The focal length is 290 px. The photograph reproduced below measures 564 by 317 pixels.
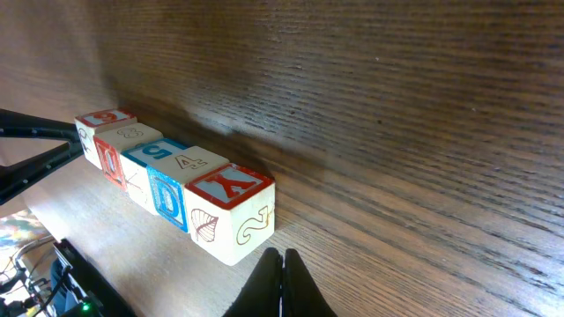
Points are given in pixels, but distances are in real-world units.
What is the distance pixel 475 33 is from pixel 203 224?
0.368ft

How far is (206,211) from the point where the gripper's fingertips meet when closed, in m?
0.038

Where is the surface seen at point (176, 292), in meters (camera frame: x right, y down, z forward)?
(-0.098, 0.128, 0.270)

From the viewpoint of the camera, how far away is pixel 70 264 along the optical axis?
50.8 centimetres

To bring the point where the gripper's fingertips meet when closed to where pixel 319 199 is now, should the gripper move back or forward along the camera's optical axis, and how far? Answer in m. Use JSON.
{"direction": "forward", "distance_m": 0.026}

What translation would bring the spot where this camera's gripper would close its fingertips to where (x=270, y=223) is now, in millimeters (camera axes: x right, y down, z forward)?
(-4, -3, 43)

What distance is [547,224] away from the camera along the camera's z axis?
7.5 cm

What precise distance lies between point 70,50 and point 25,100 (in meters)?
0.228

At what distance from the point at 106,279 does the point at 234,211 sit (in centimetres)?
46.9

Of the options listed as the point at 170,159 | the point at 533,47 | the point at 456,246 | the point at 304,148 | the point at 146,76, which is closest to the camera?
the point at 533,47

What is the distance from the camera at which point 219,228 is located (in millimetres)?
115

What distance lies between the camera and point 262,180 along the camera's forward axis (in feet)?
0.429

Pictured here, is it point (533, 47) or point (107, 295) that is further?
point (107, 295)

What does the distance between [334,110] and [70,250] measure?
2.061ft

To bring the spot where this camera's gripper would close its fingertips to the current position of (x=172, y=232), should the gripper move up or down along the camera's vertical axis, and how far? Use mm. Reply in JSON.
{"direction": "down", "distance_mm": 24}

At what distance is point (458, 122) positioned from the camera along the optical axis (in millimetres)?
80

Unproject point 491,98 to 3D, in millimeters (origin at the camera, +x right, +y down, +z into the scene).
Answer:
(55, -15, 73)

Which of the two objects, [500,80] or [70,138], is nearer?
[500,80]

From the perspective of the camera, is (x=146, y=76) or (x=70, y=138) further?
(x=70, y=138)

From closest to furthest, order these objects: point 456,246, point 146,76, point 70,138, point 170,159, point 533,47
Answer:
point 533,47 → point 456,246 → point 170,159 → point 146,76 → point 70,138

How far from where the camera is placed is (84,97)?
24.5 centimetres

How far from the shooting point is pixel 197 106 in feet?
0.493

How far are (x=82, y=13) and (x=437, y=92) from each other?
0.754 feet

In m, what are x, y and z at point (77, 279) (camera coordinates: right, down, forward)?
(-0.341, 0.205, 0.476)

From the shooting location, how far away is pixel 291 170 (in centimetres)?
12.5

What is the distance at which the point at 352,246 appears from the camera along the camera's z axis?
118 millimetres

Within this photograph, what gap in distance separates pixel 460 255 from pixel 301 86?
7.9 cm
